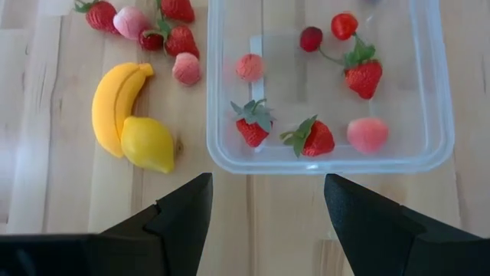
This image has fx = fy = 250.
The distance of the yellow banana at (115, 103) from the lemon at (147, 143) is about 2.1in.
Width-wise, the lemon comes in at 1.8in.
The yellow banana has a depth from the camera of 9.2in.
